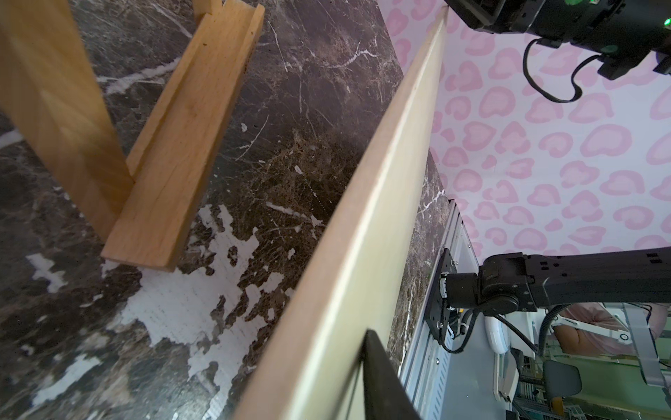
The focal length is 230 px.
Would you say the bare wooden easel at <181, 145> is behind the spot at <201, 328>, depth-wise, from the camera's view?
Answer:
No
